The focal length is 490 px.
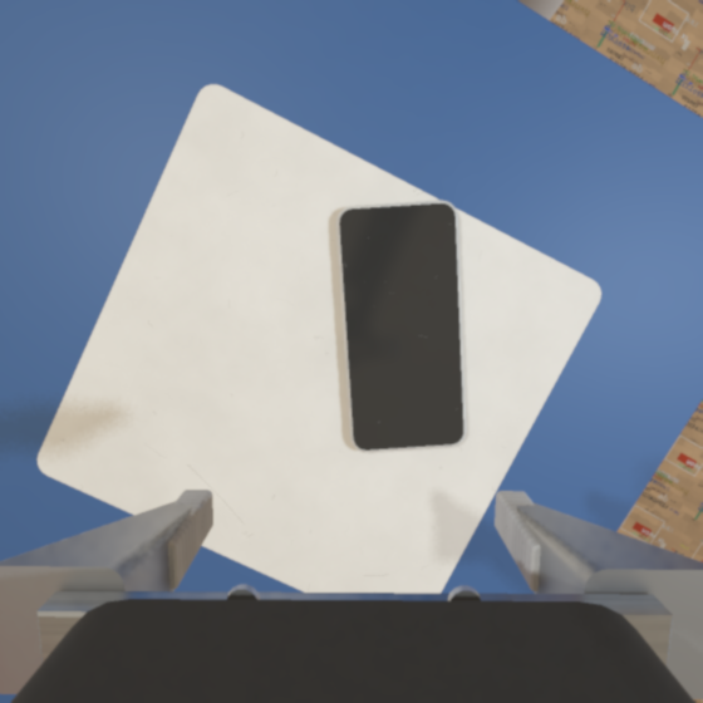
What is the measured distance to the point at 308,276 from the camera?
0.314m

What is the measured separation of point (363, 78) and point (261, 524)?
29.6 cm

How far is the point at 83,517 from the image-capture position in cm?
32.9

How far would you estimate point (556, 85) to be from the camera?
0.304 meters

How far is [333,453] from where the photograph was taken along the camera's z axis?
327 mm

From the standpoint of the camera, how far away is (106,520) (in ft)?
1.082

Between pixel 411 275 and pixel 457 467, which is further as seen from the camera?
pixel 457 467

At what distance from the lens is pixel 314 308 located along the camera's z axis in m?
0.316

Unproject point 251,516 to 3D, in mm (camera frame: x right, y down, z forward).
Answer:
(-68, 112, 331)

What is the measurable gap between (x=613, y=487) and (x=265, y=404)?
243mm

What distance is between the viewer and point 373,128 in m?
0.305

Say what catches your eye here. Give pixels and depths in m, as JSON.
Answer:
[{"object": "phone", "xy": [402, 325], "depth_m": 0.310}]

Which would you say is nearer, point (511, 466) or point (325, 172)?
point (325, 172)

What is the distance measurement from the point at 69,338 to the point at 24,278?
4.7 cm

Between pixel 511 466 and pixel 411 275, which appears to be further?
pixel 511 466

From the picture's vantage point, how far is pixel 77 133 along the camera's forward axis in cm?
30.2

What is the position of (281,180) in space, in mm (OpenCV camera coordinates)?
(-44, -108, 307)

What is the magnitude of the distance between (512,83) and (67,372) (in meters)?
0.339
